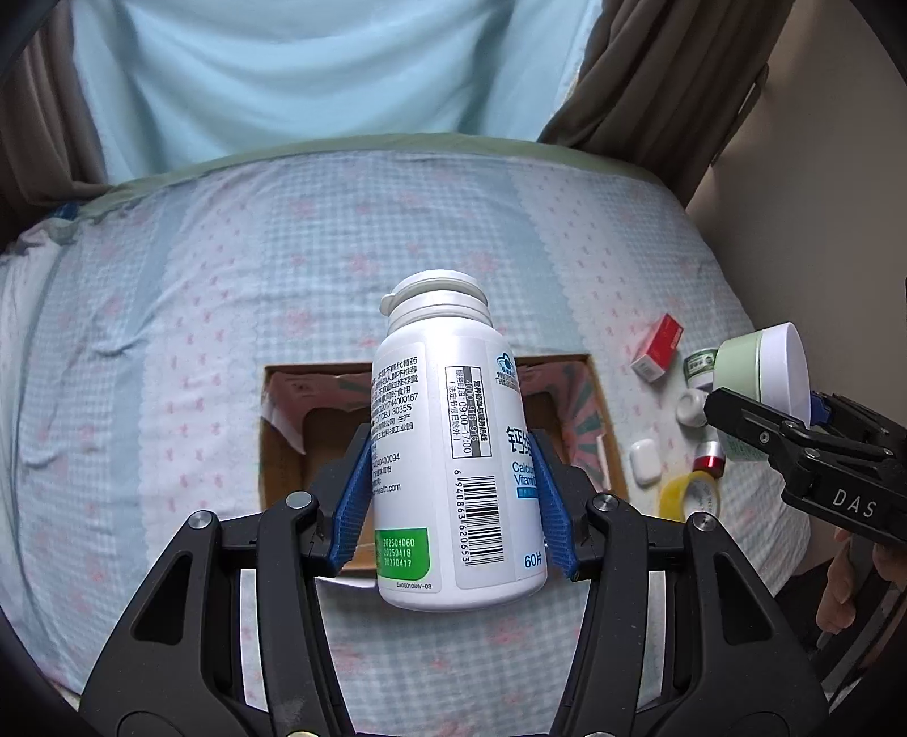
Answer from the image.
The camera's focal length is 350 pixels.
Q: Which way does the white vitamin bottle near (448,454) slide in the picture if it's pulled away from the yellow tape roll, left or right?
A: Left
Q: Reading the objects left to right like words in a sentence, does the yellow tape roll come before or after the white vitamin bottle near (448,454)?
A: After
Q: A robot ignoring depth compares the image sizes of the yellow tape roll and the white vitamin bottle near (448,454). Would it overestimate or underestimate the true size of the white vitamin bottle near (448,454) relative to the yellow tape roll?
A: Overestimate
